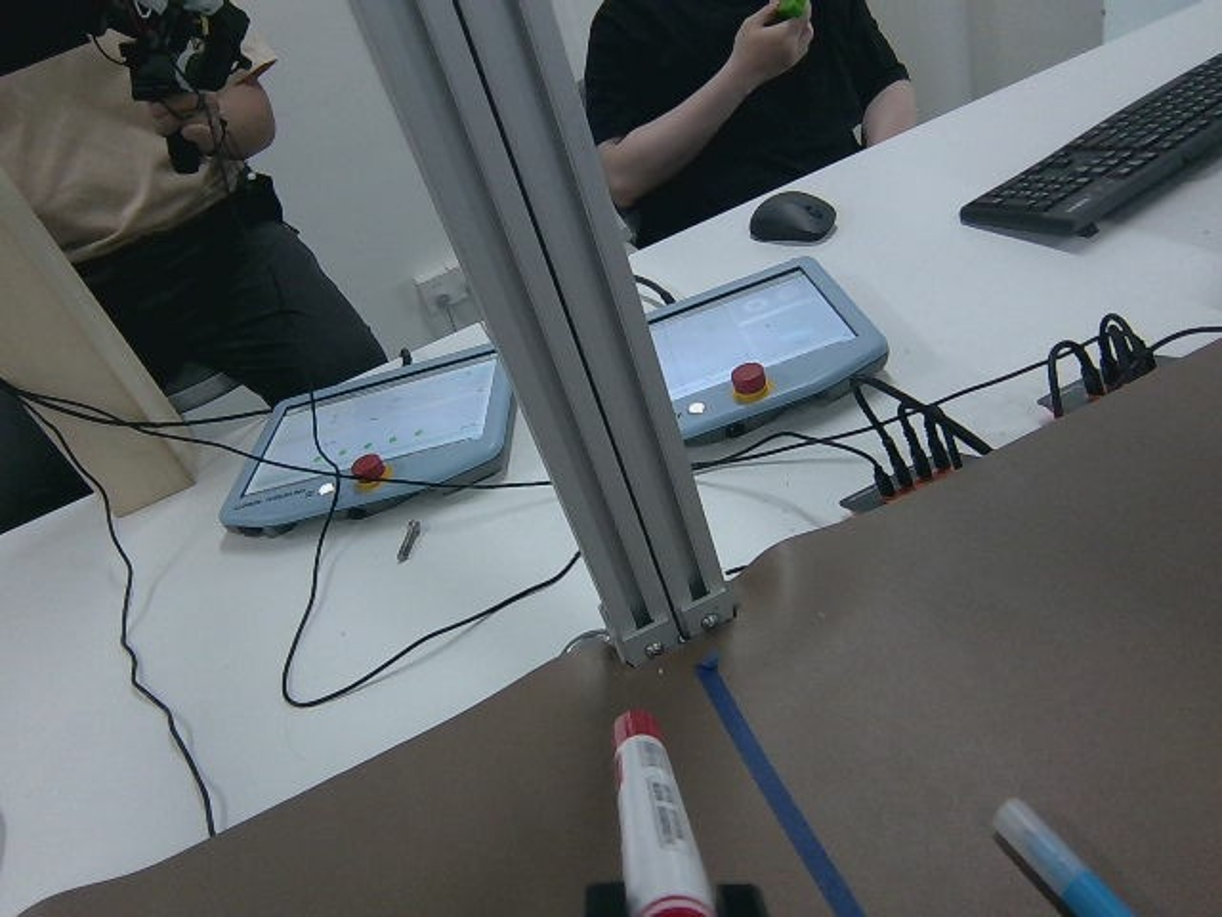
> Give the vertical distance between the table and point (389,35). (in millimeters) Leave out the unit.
316
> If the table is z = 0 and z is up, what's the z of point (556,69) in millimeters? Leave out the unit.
287
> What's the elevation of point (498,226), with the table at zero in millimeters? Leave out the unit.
243
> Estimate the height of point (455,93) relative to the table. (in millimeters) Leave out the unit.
292
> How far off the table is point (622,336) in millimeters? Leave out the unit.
180
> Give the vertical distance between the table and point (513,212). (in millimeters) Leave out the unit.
248
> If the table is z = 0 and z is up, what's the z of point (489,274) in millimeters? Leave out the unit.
228
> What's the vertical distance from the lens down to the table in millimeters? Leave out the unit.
360
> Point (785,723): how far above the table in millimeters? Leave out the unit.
0
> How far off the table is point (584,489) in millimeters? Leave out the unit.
118
